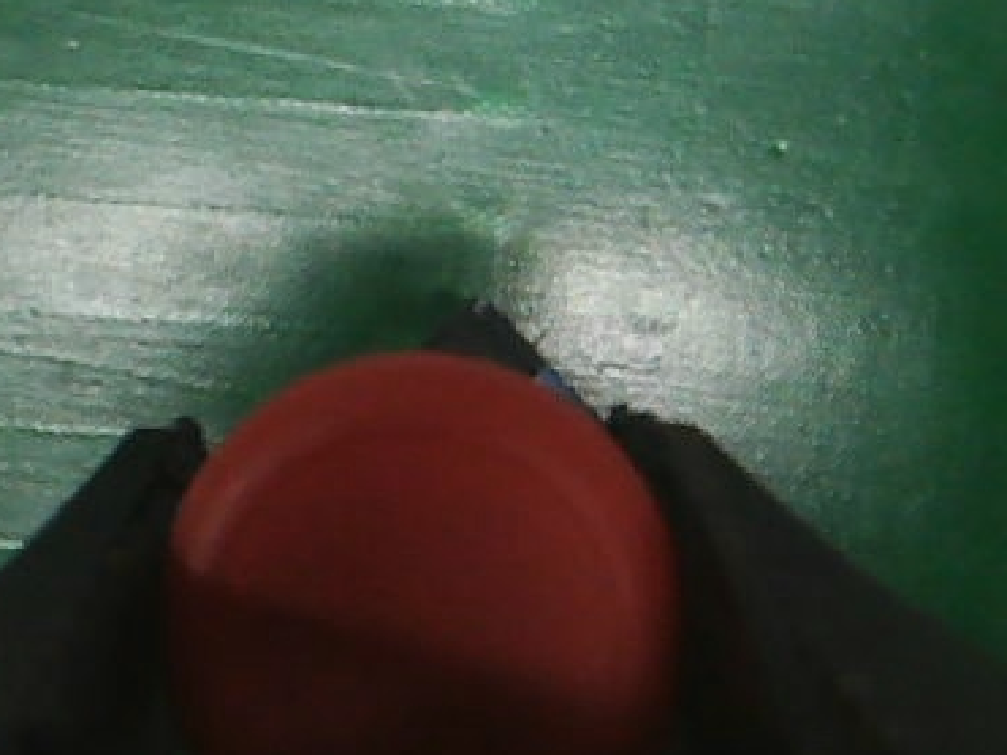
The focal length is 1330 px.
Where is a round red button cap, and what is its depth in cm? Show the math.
Pixel: (424, 623)
Edges: (169, 627), (677, 627)
Size in pixels = 677 − 169 = 508 px
Physical size ≈ 3.8 cm
Distance from the camera = focal length × physical size ÷ size in pixels = 1330 × 3.8 ÷ 508 = 9.9 cm
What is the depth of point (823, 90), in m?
0.17
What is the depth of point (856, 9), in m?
0.17
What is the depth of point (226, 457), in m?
0.10
